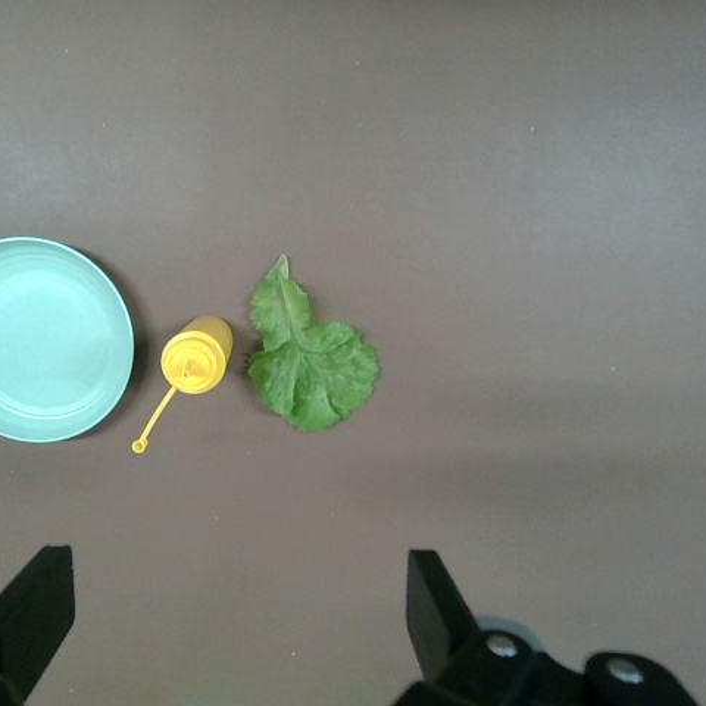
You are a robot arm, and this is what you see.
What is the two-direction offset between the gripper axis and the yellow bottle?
left by 4.9 cm / up by 3.0 cm
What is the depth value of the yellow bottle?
~41.0 cm
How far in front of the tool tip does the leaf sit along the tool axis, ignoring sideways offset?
~39.2 cm
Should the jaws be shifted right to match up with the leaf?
yes
